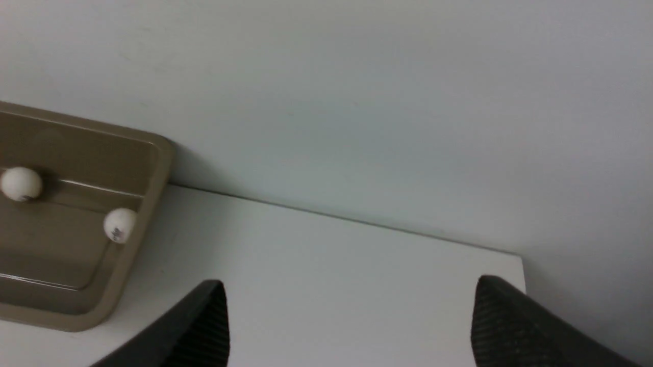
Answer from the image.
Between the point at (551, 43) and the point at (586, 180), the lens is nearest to the point at (551, 43).
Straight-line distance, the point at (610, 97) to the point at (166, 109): 0.420 metres.
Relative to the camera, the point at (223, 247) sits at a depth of 0.573 metres.
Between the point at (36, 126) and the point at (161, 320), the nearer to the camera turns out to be the point at (161, 320).
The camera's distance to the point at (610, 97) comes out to 0.397 metres.
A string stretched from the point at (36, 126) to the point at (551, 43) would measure 0.516 metres.
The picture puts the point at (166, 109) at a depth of 0.484 metres.
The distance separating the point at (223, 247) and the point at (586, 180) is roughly 0.419 metres.
